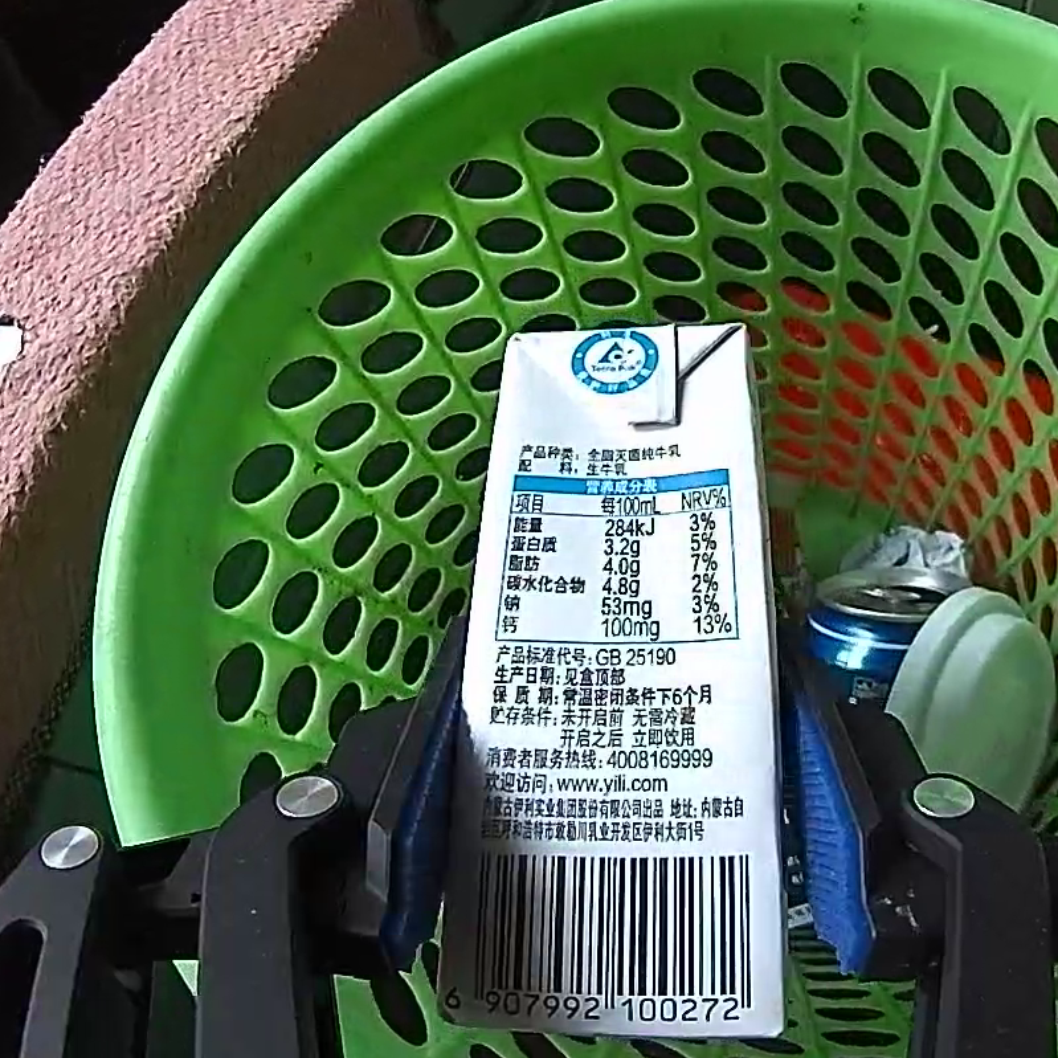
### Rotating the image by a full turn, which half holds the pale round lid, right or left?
right

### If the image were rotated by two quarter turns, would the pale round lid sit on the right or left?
left

